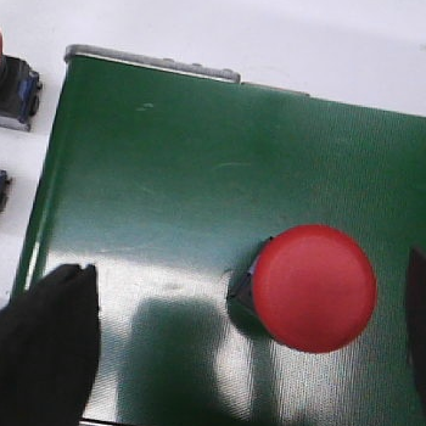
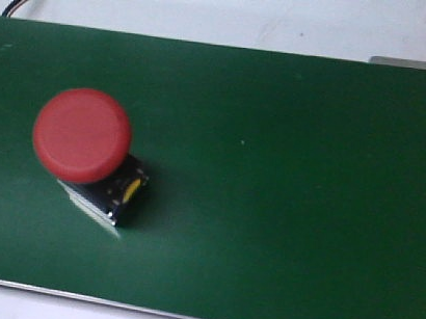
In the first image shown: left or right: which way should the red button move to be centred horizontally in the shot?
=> left
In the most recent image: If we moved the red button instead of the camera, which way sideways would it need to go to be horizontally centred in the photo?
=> right
